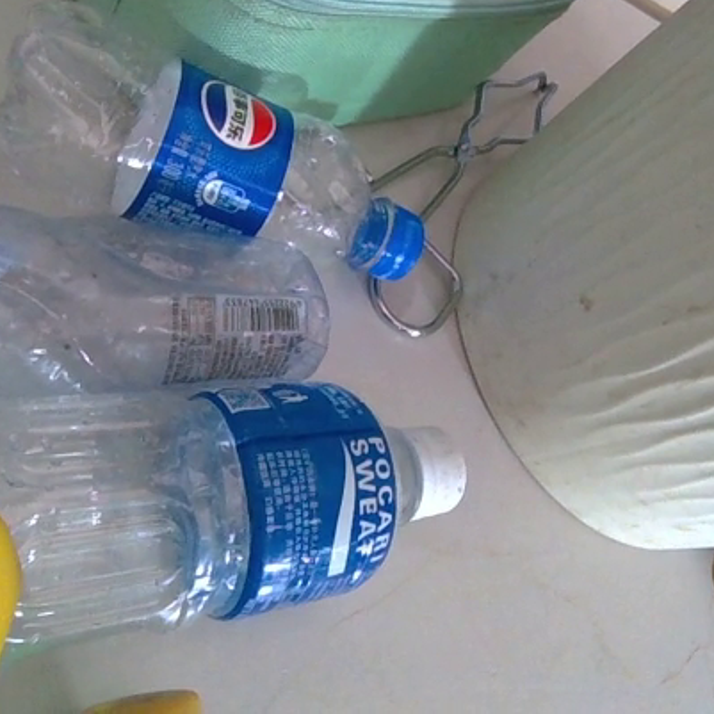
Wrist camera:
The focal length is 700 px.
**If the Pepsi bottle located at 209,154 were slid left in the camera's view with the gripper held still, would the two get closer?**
no

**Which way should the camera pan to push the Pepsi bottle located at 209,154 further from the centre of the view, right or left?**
right

